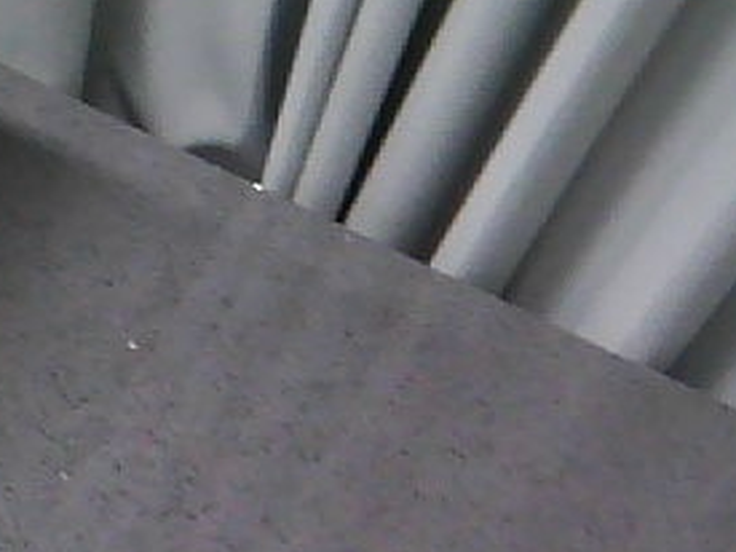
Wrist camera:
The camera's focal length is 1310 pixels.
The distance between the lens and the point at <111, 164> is 70.4cm.
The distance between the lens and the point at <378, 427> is 63.1cm.
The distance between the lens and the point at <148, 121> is 78.5cm.
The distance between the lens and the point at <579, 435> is 68.9cm.
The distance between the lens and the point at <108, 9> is 76.2cm.
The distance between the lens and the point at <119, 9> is 75.0cm.
